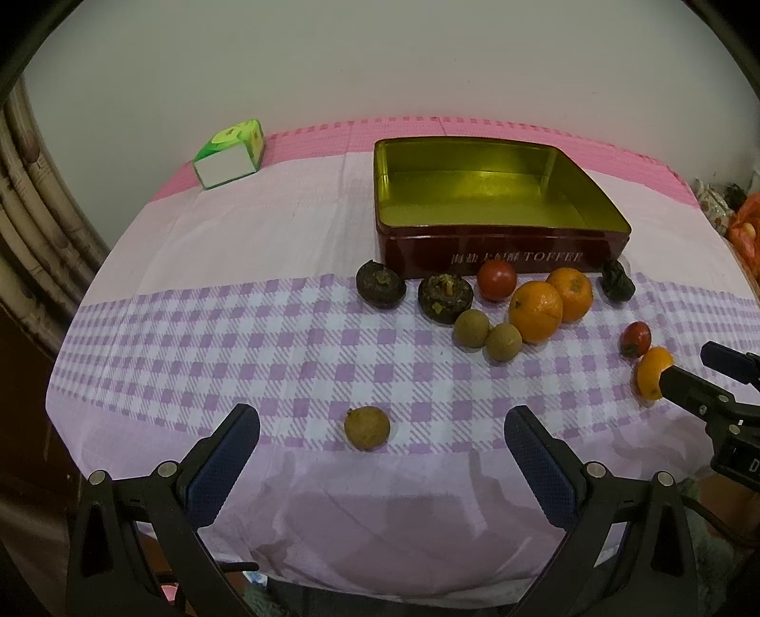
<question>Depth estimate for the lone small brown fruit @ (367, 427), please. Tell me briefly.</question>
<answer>About 6.0 inches from the camera.</answer>
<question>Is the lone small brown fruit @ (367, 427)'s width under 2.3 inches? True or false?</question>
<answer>true</answer>
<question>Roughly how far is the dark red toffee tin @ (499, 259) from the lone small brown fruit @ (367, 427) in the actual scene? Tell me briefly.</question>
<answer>Roughly 6.1 inches in a straight line.</answer>
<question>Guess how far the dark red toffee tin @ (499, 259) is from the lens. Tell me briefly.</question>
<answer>Its depth is about 8.2 inches.</answer>
